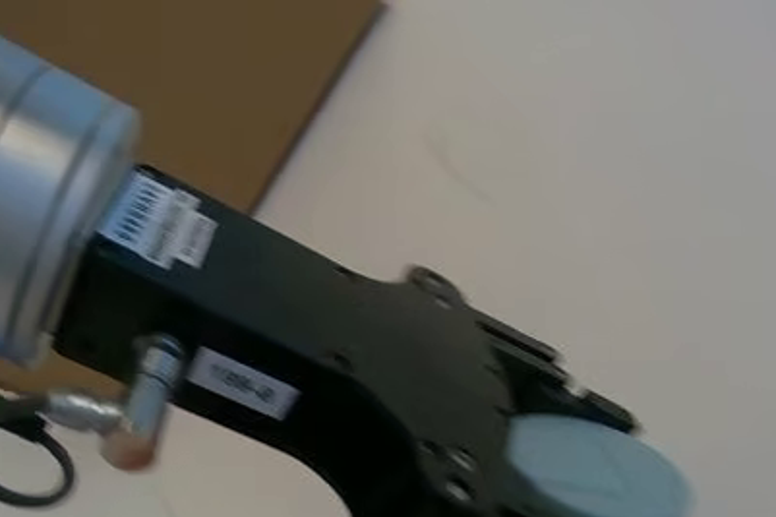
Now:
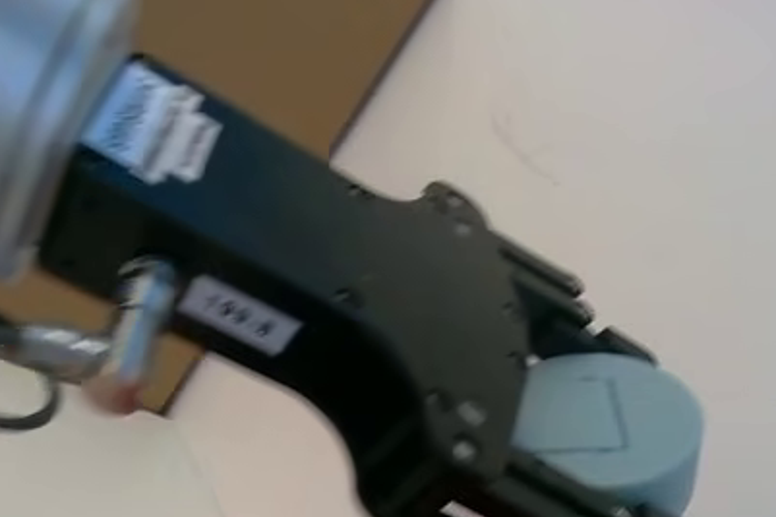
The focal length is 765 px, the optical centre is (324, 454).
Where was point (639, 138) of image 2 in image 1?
[565, 161]
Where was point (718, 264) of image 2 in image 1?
[635, 280]
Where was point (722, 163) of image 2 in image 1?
[639, 186]
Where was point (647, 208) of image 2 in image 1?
[572, 226]
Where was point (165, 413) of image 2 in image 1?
hidden
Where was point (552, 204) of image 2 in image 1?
[486, 222]
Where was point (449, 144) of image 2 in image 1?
[392, 163]
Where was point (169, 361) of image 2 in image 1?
hidden
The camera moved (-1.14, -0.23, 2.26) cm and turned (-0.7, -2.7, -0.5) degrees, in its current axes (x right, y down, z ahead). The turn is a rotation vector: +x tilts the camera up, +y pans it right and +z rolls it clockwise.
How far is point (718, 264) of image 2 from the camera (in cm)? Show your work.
In image 1: (635, 280)
Lens distortion: small
Without the rotation = (635, 280) rotated by (0.7, 2.7, 0.5) degrees = (680, 269)
Parallax in x = 680 - 718 = -38 px
Pixels from centre = 680 - 324 = 356 px
Depth = (focal length * move right - pixels from centre * move ahead) / parallax = (765 * (-1.14) - 356 * 2.26) / (-38) = (-872.1 - 804.56) / (-38) = -1676.66 / (-38) = 44.1 cm
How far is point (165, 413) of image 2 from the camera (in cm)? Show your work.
In image 1: hidden, so can't triangulate
Estimated depth: about 81.9 cm
